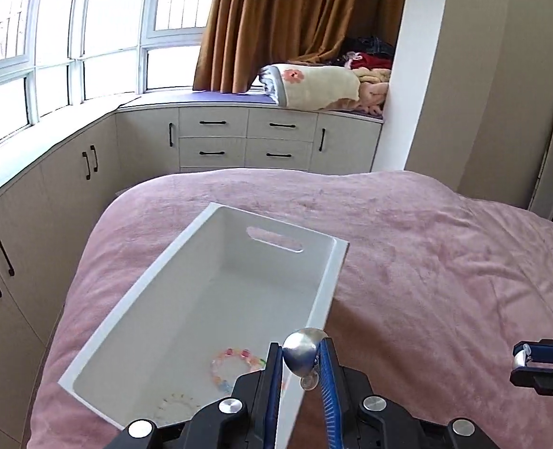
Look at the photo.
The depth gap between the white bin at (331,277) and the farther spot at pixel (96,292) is 6.5cm.
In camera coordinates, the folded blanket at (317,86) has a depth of 135.4cm.
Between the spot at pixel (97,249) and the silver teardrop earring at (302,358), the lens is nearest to the silver teardrop earring at (302,358).
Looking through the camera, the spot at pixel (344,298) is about 39.7cm away.
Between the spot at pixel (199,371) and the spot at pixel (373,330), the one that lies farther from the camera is the spot at pixel (373,330).
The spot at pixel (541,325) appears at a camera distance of 32.5cm.
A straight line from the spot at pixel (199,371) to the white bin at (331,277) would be 18.0cm long.
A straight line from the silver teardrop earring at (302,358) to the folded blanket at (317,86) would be 146.5cm long.
